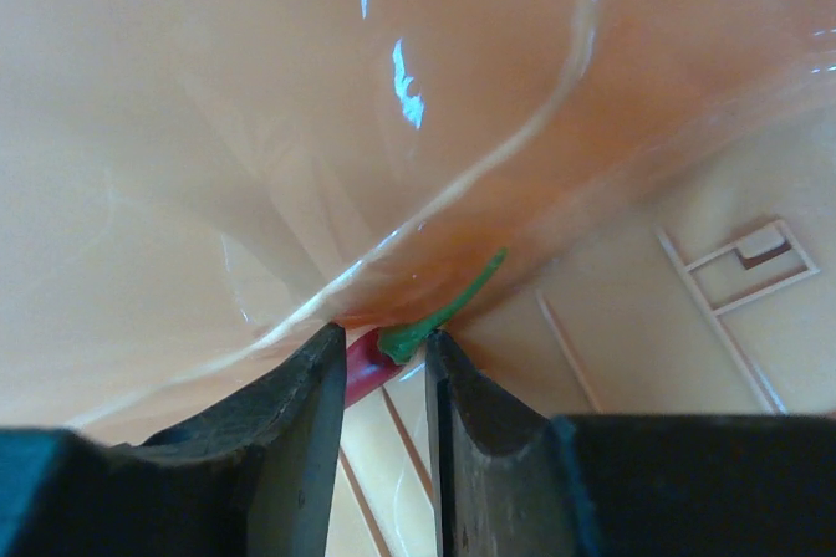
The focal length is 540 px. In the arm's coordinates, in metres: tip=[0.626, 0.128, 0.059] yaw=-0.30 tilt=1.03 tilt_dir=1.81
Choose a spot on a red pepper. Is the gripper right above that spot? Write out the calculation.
Red pepper: at (380, 352)
Spot straight below the gripper: (395, 334)
Error right in the picture ~ -0.006 m
Error up in the picture ~ -0.006 m
Picture right, in the arm's axes = (cos(yaw), sin(yaw)) = (cos(-0.30), sin(-0.30)) = (0.955, -0.296)
Picture up, in the arm's axes = (-sin(yaw), cos(yaw)) = (0.296, 0.955)
Move = error right * picture right + error up * picture up = -0.006 * (0.955, -0.296) + (-0.006) * (0.296, 0.955) = (-0.008, -0.004) m
Target = tip + move = (0.626, 0.128) + (-0.008, -0.004) = (0.618, 0.124) m
Distance to move = sqrt((-0.008)**2 + (-0.004)**2) = 0.009 m
Lined up (within 0.02 m)? 0.009 < 0.02, so yes
